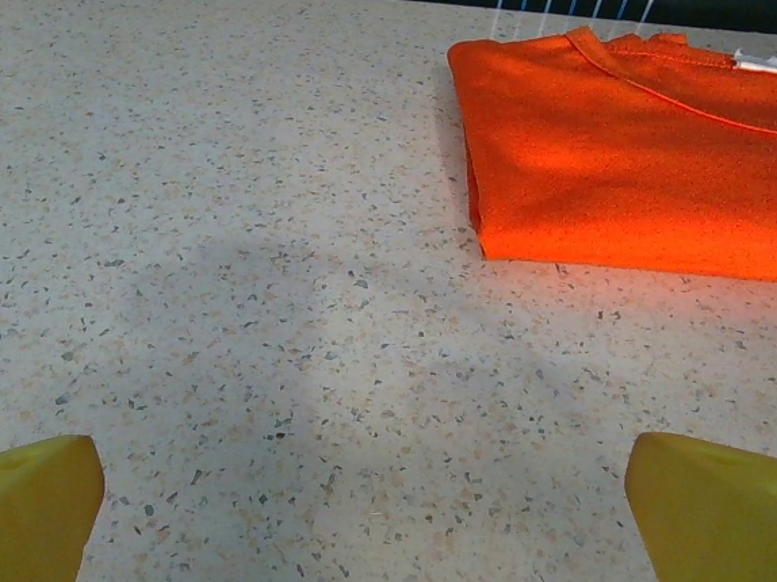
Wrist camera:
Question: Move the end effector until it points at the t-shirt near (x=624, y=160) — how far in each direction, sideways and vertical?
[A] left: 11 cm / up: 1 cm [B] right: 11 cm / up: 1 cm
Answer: B

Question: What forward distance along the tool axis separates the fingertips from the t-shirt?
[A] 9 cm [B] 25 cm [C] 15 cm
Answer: C

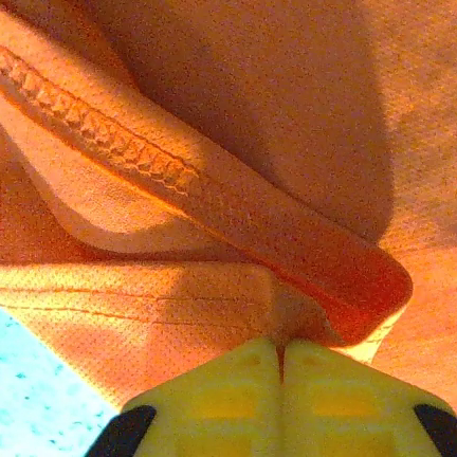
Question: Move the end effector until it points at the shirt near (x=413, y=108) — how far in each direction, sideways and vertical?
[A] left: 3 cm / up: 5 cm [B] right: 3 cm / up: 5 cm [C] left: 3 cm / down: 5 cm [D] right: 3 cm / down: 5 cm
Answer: B

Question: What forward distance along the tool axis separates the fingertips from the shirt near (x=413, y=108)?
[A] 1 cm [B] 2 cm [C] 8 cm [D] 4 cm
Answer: D

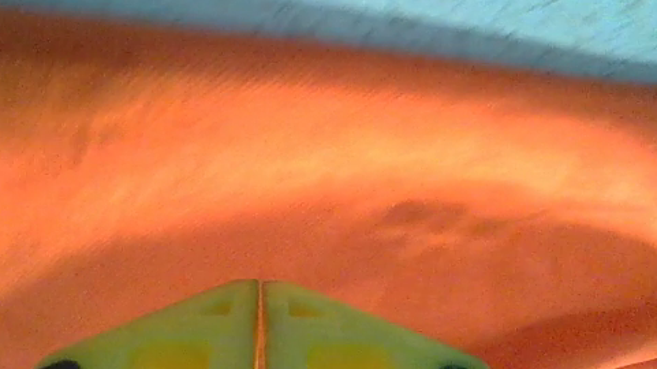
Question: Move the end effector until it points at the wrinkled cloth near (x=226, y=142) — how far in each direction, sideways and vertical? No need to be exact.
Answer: left: 1 cm / up: 0 cm

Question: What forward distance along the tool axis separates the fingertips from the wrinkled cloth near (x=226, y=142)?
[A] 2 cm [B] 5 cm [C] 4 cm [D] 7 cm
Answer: B

